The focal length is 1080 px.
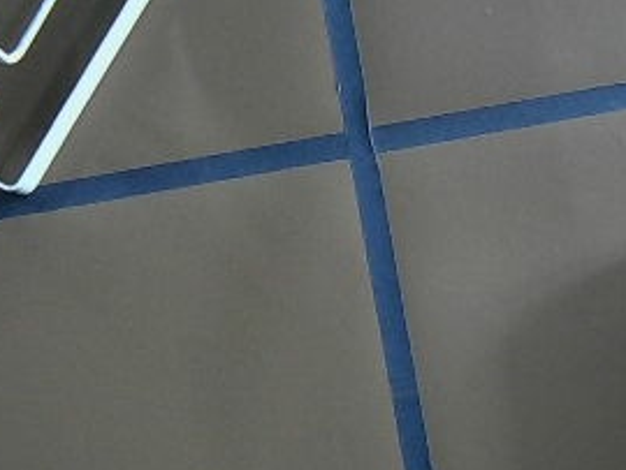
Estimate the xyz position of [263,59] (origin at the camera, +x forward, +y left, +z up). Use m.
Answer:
(0.399, 0.018, 0.064)

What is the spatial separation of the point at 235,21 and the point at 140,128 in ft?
0.170

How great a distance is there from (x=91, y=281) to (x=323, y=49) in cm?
11.8

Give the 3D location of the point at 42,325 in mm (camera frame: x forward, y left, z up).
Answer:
(397, 96, -33)

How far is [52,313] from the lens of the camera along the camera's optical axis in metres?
0.397

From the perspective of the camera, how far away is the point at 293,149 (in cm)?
39.5

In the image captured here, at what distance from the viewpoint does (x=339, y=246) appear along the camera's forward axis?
39.0 centimetres

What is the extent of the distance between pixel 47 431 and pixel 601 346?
0.658 ft

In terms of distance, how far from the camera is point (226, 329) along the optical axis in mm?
391

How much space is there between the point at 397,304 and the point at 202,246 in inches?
2.89

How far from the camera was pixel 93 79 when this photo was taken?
1.309ft

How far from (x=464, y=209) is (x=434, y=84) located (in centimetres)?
4.7

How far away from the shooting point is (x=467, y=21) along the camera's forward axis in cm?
39.3

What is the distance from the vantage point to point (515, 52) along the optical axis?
0.391 meters

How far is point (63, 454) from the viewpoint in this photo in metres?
0.392

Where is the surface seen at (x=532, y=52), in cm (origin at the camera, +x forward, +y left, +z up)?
(39.0, -8.0, 6.7)

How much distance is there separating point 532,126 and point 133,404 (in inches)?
6.89

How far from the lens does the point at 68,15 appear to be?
0.403m
